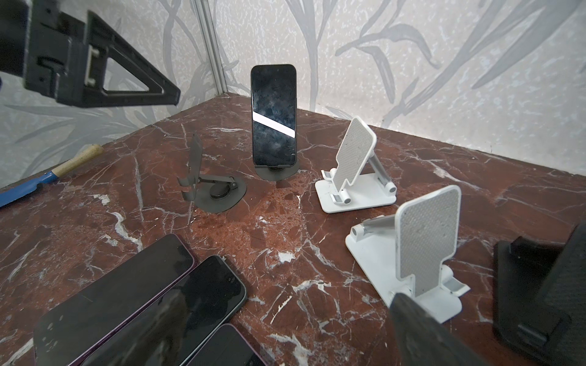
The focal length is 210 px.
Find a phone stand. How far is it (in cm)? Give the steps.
Location: (361, 186)
Edge pixels: (315, 183), (378, 159)
Span in the image = √((378 - 315)² + (183 - 159)²) = 67 px
True span ≈ 10.1 cm
Depth = focal length · true span / span in the image = 210 · 10.1 / 67 = 31.7 cm
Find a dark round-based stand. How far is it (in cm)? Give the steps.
Location: (273, 174)
Edge pixels: (258, 175), (298, 168)
Span in the image = √((298 - 258)² + (175 - 168)²) = 41 px
True span ≈ 7.4 cm
Depth = focal length · true span / span in the image = 210 · 7.4 / 41 = 37.9 cm
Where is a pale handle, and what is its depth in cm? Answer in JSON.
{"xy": [94, 150], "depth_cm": 43.1}
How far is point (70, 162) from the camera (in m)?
0.414
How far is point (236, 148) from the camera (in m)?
0.449
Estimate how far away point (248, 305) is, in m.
0.219
